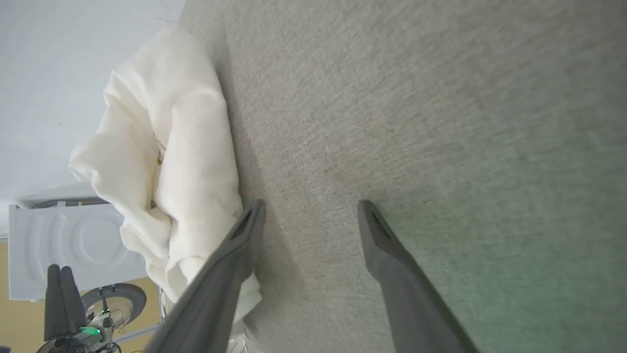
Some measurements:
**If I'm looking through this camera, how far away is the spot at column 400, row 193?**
About 3.6 in.

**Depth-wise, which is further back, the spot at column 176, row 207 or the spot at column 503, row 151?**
The spot at column 176, row 207.

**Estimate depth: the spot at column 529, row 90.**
About 2.4 in.

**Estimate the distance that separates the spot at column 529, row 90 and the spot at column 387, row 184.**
About 2.0 in.

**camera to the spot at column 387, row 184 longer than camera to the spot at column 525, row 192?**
Yes.

